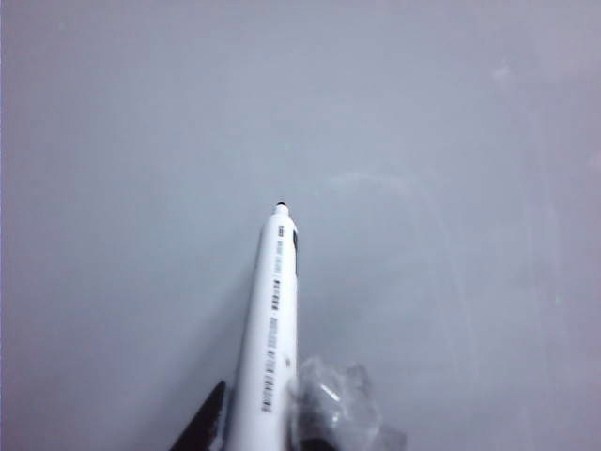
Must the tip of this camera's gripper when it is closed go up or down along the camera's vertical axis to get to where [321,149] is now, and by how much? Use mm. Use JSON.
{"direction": "up", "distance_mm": 73}

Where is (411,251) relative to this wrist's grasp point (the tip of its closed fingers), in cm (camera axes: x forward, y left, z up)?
(10.8, -6.0, 2.4)

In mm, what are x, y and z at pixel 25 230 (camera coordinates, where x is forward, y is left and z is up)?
(254, 166, -4)

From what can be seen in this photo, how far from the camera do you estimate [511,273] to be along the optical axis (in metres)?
0.194

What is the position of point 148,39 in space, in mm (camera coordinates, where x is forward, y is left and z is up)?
(224, 82, 96)

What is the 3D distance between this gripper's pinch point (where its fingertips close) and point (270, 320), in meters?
0.017

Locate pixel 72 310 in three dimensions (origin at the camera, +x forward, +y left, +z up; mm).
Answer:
(258, 140, -52)

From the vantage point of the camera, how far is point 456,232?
0.198m

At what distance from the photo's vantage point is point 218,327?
23.9cm

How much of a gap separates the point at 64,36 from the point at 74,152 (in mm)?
64

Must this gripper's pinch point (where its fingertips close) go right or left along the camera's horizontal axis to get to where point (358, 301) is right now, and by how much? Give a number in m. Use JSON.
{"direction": "right", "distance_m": 0.035}

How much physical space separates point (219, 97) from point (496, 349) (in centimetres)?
18.0

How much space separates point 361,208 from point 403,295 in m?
0.047

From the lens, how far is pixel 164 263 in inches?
9.40

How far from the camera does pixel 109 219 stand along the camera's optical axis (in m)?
0.240

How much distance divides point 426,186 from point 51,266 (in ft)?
0.722

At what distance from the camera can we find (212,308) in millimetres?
238

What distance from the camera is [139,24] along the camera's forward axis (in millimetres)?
225

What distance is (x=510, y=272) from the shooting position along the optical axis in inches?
7.63

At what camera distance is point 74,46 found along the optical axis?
0.234m

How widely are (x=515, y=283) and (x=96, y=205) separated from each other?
220mm

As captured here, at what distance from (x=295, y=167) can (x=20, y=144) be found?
0.164 meters
